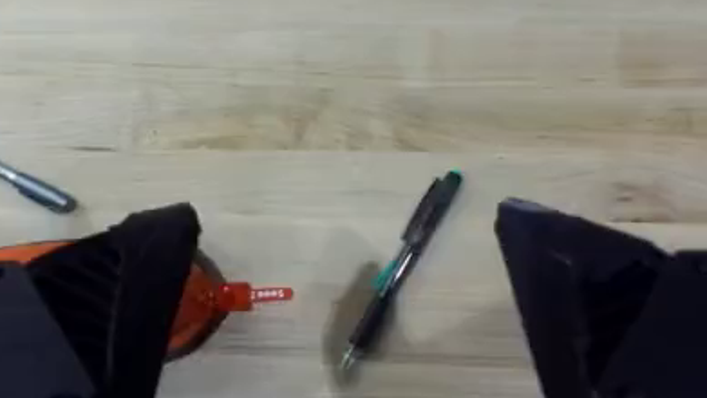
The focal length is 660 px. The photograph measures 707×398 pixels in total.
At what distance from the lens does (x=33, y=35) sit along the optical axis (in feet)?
1.620

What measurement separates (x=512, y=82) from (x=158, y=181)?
0.251 m

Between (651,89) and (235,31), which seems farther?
(235,31)

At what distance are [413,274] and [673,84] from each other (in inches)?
8.26

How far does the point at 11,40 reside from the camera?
1.622 ft

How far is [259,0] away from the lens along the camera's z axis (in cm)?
47.9

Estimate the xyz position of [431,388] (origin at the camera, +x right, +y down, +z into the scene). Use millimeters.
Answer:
(47, 114, 406)

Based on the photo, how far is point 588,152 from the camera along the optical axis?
42.7 centimetres

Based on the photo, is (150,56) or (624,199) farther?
(150,56)

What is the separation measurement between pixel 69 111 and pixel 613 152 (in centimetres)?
37.8

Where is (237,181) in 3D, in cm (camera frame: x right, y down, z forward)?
(-7.9, -1.2, 44.9)

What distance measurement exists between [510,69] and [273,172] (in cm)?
17.5

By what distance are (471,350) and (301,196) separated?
146mm

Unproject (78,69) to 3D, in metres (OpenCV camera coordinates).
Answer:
(-0.203, -0.096, 0.482)

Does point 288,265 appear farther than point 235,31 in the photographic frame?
No

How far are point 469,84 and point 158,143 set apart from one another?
220mm

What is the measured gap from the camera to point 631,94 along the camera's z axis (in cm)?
43.2

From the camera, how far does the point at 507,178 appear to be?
16.89 inches

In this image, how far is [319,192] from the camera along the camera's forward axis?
441 millimetres

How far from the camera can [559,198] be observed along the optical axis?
423 millimetres

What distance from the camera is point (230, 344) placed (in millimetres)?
425
